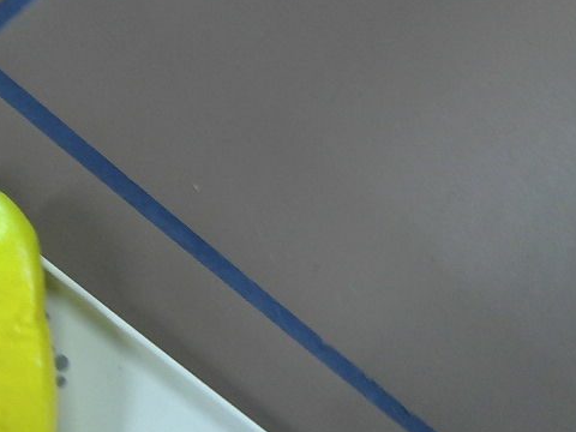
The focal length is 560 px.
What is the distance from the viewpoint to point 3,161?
247 millimetres

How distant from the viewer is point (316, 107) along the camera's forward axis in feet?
0.972

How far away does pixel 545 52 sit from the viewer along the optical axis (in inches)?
13.59

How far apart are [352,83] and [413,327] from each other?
135mm

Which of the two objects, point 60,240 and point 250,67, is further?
point 250,67

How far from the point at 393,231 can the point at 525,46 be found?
145mm

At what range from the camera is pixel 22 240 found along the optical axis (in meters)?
0.209

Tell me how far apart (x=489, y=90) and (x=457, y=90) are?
0.021 meters

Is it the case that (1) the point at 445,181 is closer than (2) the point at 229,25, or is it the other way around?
(2) the point at 229,25

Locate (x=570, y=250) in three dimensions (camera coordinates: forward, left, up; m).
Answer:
(0.340, -0.167, -0.020)

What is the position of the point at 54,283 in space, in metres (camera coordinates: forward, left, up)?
(0.243, 0.103, -0.030)

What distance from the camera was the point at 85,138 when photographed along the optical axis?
25.8 centimetres

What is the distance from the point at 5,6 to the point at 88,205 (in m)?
0.101

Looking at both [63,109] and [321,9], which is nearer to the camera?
[63,109]

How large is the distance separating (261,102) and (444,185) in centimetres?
11.4

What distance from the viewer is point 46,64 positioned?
0.837 feet

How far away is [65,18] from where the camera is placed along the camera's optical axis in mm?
259

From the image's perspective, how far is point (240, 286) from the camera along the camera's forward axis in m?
0.277

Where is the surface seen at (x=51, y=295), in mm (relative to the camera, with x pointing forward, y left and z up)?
(245, 105, -36)

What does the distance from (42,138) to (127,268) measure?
0.072 metres

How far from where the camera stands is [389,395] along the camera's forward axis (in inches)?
11.72

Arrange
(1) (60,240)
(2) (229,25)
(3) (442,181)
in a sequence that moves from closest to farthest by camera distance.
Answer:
(1) (60,240) < (2) (229,25) < (3) (442,181)

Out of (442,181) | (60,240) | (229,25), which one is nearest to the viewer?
(60,240)
